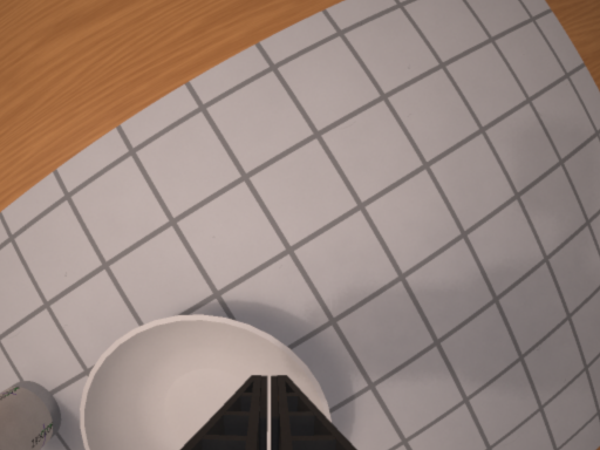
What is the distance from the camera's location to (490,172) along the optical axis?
0.948 feet

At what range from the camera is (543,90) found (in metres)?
0.296

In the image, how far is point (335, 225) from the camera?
277 millimetres

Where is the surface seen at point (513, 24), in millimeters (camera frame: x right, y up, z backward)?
(176, 163, -295)

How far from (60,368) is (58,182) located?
13.1 cm

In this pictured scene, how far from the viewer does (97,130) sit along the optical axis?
0.864ft

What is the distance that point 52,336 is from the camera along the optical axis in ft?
0.842

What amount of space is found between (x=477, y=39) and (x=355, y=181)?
0.502 feet

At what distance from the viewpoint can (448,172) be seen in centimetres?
28.6

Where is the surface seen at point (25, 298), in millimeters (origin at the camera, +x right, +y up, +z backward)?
(-193, -51, -255)

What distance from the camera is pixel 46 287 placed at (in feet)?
0.844

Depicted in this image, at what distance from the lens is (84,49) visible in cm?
26.3

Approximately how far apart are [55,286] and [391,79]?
10.74 inches
